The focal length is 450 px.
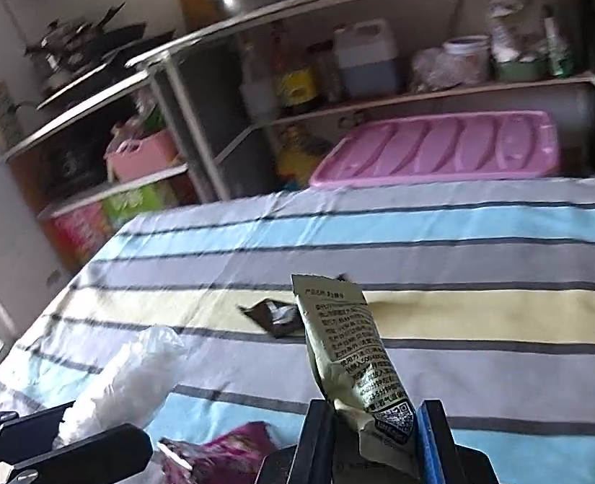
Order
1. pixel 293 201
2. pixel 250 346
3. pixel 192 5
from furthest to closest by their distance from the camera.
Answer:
1. pixel 192 5
2. pixel 293 201
3. pixel 250 346

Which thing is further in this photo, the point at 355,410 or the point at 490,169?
the point at 490,169

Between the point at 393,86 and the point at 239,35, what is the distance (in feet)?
1.565

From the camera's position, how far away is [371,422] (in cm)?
10.7

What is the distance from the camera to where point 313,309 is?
0.464ft

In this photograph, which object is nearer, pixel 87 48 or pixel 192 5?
pixel 87 48

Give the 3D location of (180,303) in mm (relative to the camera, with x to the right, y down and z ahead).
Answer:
(-100, 50, 369)

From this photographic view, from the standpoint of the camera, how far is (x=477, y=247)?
0.297 m

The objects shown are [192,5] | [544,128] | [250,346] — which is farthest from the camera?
[192,5]

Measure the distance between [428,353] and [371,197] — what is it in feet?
0.665

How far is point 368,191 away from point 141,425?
12.49 inches

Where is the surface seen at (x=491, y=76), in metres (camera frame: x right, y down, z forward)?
(0.493, -0.458, 1.051)

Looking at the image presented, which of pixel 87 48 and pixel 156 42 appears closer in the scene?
pixel 87 48

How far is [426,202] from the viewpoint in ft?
1.213

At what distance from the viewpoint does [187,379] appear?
285mm

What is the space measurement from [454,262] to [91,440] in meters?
0.248

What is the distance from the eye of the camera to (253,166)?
134.7 cm

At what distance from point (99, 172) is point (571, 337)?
133.9cm

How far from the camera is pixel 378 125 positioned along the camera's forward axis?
1.163m

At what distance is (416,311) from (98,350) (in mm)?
271

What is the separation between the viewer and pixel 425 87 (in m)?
1.106

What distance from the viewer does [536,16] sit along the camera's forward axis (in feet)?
2.997

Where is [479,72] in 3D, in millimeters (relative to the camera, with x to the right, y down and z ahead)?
(454, -460, 1038)
